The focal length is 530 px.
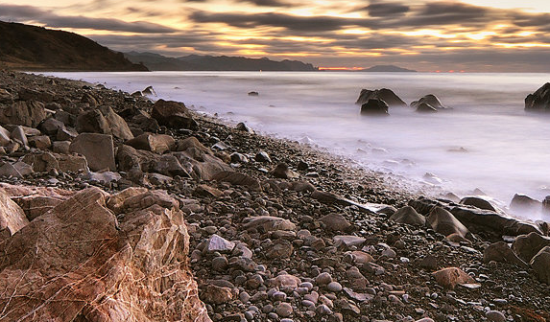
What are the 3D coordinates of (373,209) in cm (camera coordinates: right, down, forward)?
(125, 61, 647)

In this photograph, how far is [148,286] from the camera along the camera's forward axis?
2.85 meters

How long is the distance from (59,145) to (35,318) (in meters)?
5.64

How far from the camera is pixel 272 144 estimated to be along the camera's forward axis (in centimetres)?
1368

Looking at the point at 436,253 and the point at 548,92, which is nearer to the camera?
the point at 436,253

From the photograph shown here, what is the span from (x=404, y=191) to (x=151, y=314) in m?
6.97

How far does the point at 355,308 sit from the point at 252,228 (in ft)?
5.37

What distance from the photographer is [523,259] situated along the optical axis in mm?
4762

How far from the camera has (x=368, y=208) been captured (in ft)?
21.3

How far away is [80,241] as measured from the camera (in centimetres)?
282

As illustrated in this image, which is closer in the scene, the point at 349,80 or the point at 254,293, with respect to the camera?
the point at 254,293

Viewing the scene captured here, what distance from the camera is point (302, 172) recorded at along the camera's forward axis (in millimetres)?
9222

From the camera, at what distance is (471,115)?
24672 mm

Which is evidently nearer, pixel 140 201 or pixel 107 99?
pixel 140 201

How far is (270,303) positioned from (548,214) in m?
5.93

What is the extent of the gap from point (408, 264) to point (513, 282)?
3.08 feet

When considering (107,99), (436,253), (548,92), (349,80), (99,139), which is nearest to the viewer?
(436,253)

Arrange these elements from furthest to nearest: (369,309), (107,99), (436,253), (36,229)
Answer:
1. (107,99)
2. (436,253)
3. (369,309)
4. (36,229)

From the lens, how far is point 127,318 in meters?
2.57

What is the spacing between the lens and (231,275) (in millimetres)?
4067

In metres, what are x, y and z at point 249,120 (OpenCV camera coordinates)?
(-0.91, -1.67, 22.41)

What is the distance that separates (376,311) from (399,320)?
186mm

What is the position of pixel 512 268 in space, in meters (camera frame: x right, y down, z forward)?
(2.21, 1.01, 4.63)
